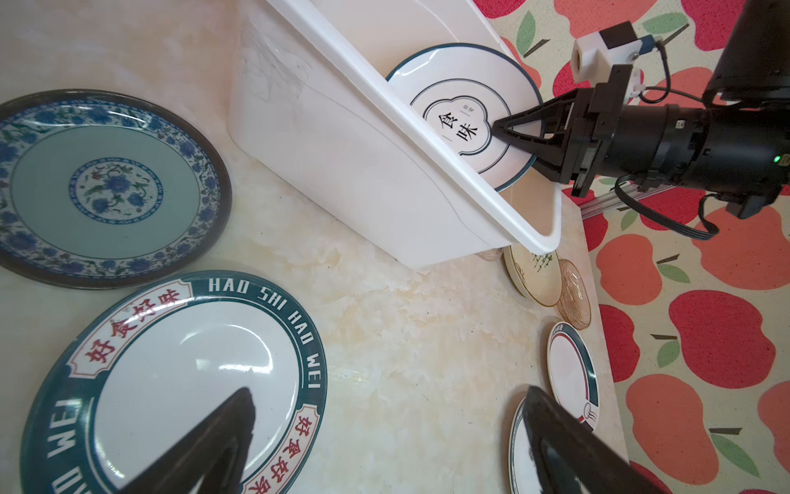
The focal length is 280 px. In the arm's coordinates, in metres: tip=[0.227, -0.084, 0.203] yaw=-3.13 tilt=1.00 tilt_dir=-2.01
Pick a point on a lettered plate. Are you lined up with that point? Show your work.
Lettered plate: at (212, 332)
Going straight down, the gripper lands at: (261, 380)
Error right in the picture ≈ -0.045 m
Error up in the picture ≈ 0.035 m
Picture right, in the arm's axes = (cos(yaw), sin(yaw)) = (cos(-3.13), sin(-3.13)) = (-1.000, -0.012)
Picture up, in the arm's axes = (-sin(yaw), cos(yaw)) = (0.012, -1.000)
Move = error right * picture right + error up * picture up = -0.045 * (-1.000, -0.012) + 0.035 * (0.012, -1.000) = (0.045, -0.034) m
Goal = tip + move = (0.227, -0.084) + (0.045, -0.034) = (0.272, -0.118) m
Distance to move = sqrt(0.045^2 + (-0.034)^2) = 0.056 m
Lined up (within 0.02 m)? 0.056 >= 0.02, so no
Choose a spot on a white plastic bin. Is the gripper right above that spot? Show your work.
White plastic bin: at (322, 120)
Going straight down, the gripper lands at: (261, 380)
Error right in the picture ≈ -0.010 m, after correcting for the viewing angle (in raw pixels, the point is right of the landing spot)
Error up in the picture ≈ 0.171 m
Picture right, in the arm's axes = (cos(yaw), sin(yaw)) = (cos(-3.13), sin(-3.13)) = (-1.000, -0.012)
Picture up, in the arm's axes = (-sin(yaw), cos(yaw)) = (0.012, -1.000)
Move = error right * picture right + error up * picture up = -0.010 * (-1.000, -0.012) + 0.171 * (0.012, -1.000) = (0.012, -0.171) m
Goal = tip + move = (0.227, -0.084) + (0.012, -0.171) = (0.239, -0.255) m
Distance to move = sqrt(0.012^2 + (-0.171)^2) = 0.171 m
Lined up (within 0.02 m)? 0.171 >= 0.02, so no
